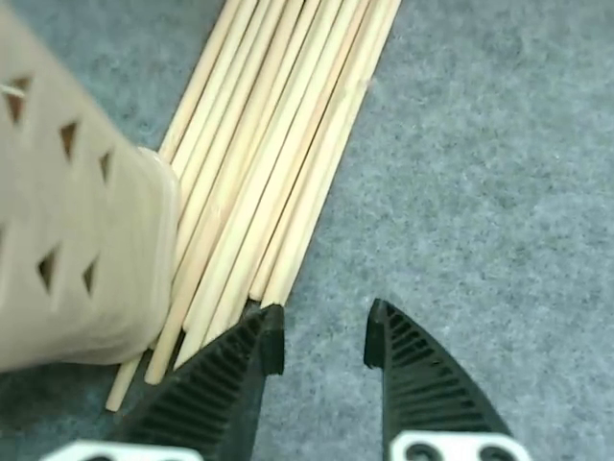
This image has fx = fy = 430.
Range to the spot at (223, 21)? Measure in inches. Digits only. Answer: 7.0
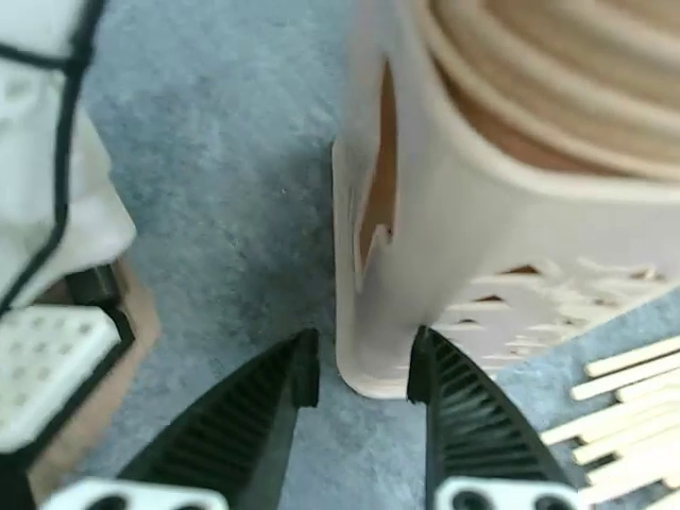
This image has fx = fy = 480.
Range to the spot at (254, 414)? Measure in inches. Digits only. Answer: 3.8
